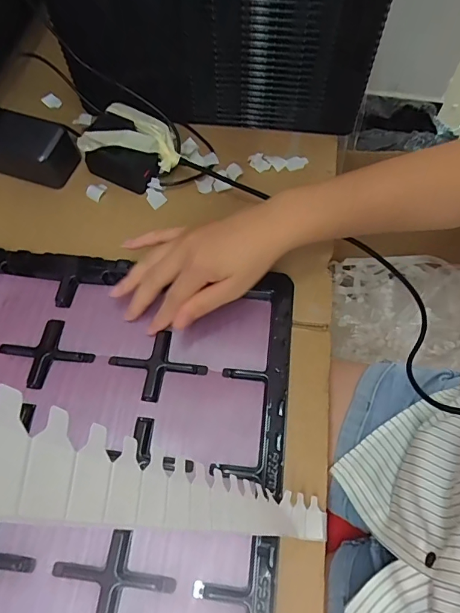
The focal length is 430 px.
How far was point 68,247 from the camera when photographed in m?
0.45

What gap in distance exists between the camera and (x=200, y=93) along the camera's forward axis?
18.98 inches

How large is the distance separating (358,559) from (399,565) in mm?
123

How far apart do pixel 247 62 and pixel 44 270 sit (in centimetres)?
29.6

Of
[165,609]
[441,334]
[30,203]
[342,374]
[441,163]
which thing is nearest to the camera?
[165,609]

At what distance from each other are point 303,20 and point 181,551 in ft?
1.52

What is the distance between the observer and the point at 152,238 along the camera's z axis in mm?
396

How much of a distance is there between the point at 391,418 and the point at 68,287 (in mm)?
370

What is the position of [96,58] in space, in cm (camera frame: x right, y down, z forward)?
(-14.5, -26.9, 46.2)

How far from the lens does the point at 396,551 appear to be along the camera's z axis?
38.8 cm

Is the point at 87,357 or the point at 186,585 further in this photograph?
the point at 87,357

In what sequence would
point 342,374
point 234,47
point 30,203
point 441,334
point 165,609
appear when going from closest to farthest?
1. point 165,609
2. point 234,47
3. point 30,203
4. point 342,374
5. point 441,334

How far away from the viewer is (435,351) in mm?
886

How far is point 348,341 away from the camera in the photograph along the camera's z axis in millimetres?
1004

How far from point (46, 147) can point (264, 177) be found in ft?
0.77

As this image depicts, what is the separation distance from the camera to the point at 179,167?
0.47 metres

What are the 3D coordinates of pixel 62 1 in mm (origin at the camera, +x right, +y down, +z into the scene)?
(-163, -297, 415)

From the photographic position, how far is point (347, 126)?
1.640 feet

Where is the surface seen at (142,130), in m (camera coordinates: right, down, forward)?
(-0.093, -0.188, 0.455)

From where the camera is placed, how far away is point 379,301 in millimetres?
1065

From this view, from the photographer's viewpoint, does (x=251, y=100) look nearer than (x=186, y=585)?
No

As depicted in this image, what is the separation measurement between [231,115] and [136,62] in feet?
0.38

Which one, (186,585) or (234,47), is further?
(234,47)
